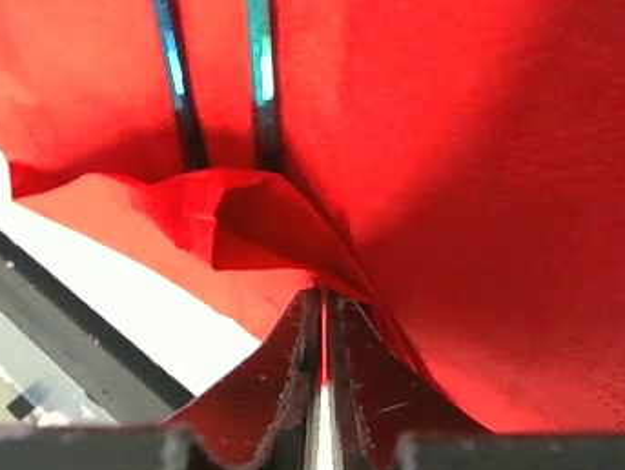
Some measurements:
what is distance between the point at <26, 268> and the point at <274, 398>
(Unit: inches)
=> roughly 13.2 inches
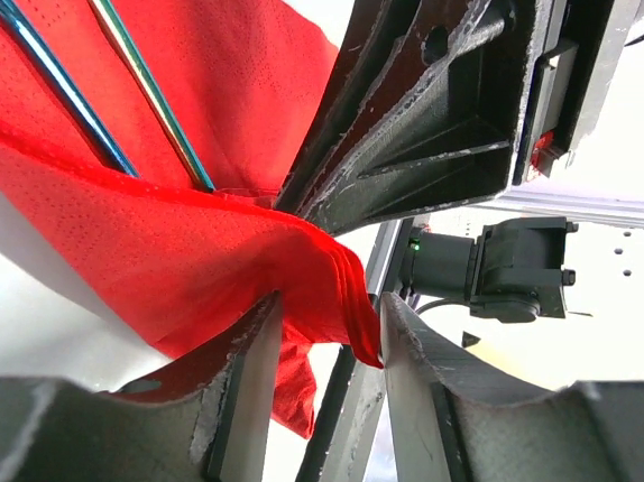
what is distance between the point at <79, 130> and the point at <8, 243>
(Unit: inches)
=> roughly 1.2 inches
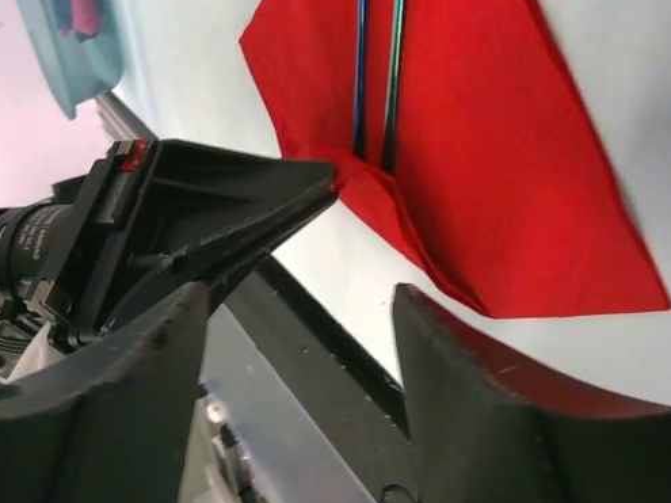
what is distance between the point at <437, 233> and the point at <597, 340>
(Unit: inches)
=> roughly 3.2 inches
